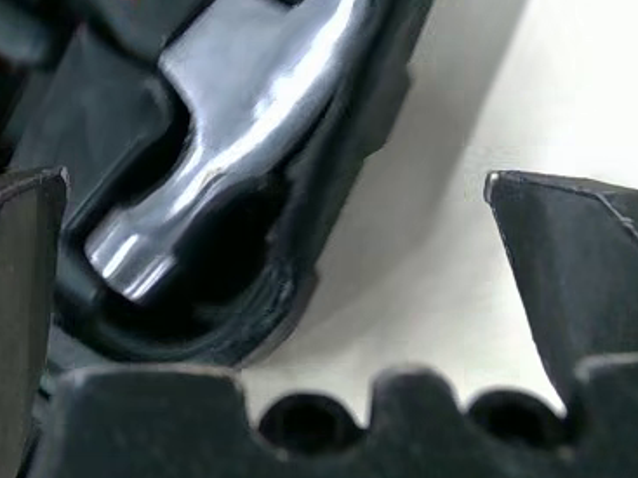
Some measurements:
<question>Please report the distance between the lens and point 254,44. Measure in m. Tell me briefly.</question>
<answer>0.135 meters from the camera.</answer>
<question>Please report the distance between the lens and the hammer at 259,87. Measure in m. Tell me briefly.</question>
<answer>0.131 meters from the camera.</answer>
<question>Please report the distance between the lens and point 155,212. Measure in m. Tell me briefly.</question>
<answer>0.137 meters from the camera.</answer>
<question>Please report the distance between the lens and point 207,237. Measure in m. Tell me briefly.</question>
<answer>0.136 meters from the camera.</answer>
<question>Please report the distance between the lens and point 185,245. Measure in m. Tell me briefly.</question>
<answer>0.136 meters from the camera.</answer>
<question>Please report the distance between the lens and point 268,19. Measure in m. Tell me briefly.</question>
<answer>0.135 meters from the camera.</answer>
